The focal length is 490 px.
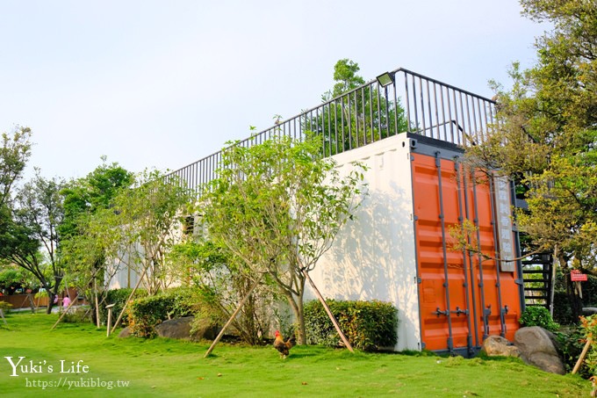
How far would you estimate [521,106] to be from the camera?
755 cm

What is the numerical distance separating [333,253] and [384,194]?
1.62m

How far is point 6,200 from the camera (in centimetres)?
2105

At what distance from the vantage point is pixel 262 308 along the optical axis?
10.1 metres

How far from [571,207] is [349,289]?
3.94 metres

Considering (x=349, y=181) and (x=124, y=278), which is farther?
(x=124, y=278)

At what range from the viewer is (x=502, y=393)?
544 centimetres

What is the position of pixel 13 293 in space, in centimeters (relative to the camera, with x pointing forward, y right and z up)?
(3481, -2006, -661)

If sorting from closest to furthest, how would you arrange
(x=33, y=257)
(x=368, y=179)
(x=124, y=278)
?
1. (x=368, y=179)
2. (x=124, y=278)
3. (x=33, y=257)

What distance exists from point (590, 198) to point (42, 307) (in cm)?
3301

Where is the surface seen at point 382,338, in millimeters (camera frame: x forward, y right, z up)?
(8070, 1368, -2278)

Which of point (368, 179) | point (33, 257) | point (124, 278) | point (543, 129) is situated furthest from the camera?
point (33, 257)

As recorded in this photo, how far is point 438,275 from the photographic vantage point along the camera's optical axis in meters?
8.24

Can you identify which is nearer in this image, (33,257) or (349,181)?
(349,181)

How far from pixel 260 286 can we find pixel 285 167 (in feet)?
8.97

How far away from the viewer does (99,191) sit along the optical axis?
24.0 m

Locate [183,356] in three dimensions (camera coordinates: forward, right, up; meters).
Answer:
(8.62, -2.01, -2.74)

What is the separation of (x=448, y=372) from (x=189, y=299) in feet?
18.0

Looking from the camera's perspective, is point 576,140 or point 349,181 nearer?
point 576,140

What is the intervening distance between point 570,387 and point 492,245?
3.45 metres

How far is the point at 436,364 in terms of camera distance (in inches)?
269

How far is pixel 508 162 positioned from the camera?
7320 millimetres

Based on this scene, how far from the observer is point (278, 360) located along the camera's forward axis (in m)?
7.58
